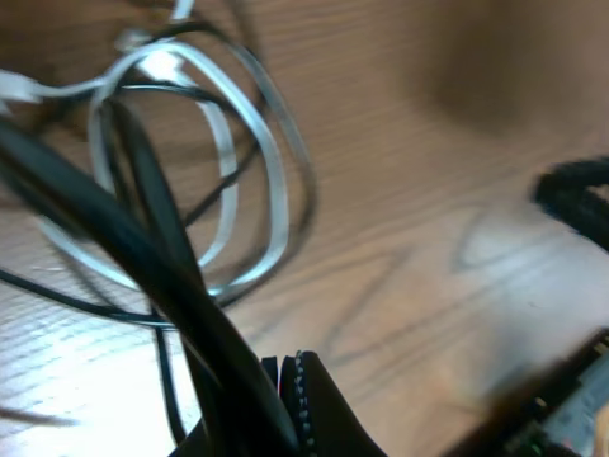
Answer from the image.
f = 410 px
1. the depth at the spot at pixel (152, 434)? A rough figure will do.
Approx. 9 inches.
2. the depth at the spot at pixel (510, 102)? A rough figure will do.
Approx. 14 inches.
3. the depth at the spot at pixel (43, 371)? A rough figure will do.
Approx. 8 inches.
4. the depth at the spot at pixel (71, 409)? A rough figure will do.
Approx. 8 inches.
